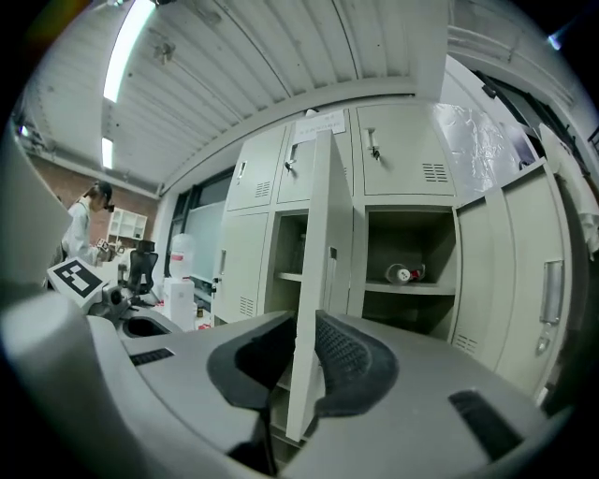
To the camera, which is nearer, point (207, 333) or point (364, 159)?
point (207, 333)

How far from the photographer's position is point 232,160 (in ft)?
6.357

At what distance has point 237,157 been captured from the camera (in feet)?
6.145

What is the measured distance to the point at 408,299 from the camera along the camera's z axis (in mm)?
570

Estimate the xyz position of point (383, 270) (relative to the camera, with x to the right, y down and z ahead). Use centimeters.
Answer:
(38.0, 14.1, 60.7)

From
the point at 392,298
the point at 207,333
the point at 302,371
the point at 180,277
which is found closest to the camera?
the point at 207,333

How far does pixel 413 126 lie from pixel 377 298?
2.446 ft

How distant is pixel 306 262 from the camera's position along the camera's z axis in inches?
5.34

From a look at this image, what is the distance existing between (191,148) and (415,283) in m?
3.422

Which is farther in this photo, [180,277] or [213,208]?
[213,208]

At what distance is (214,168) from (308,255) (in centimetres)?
287.4

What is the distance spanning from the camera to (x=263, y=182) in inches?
21.62

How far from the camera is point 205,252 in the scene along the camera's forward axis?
2.043 meters

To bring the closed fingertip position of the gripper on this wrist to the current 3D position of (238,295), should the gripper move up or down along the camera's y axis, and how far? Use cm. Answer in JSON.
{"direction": "down", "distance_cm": 15.6}

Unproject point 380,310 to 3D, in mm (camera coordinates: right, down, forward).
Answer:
(392, 348, 619)

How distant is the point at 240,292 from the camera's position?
49.7 centimetres

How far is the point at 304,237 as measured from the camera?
0.670 metres

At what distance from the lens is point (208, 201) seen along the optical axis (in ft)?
7.876

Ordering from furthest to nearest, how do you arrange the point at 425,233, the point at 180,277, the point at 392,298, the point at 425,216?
the point at 180,277 > the point at 392,298 > the point at 425,233 > the point at 425,216

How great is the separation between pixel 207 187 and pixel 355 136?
3.158 metres

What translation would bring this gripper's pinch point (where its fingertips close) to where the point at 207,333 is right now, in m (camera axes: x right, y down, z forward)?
(-0.041, -0.006, -0.050)

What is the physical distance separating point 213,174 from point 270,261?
9.138 feet

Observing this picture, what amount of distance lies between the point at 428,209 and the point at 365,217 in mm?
176

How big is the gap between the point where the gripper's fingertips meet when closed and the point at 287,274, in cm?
39.1

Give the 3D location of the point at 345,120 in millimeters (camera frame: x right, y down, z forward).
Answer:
(169, -470, 440)

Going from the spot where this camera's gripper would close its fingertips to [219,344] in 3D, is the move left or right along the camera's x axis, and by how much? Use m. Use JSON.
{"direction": "left", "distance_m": 0.030}

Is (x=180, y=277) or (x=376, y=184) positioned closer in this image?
(x=376, y=184)
